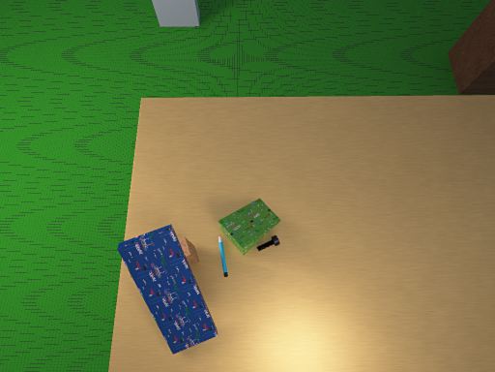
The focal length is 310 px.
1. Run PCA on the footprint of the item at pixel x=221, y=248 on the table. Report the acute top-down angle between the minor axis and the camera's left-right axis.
11 deg.
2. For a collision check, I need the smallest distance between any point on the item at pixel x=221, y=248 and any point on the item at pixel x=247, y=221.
0.9 centimeters.
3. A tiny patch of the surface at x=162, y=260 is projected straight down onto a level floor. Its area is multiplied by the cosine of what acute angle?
41 deg.
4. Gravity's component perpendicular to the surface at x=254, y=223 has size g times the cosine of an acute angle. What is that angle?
42 deg.
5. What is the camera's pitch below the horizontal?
71 deg.
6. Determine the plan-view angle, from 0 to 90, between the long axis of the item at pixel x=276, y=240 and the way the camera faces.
64 deg.
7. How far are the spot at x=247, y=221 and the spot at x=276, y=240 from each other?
8.0 centimeters.
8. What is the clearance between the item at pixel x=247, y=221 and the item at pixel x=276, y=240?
0.7 centimeters.
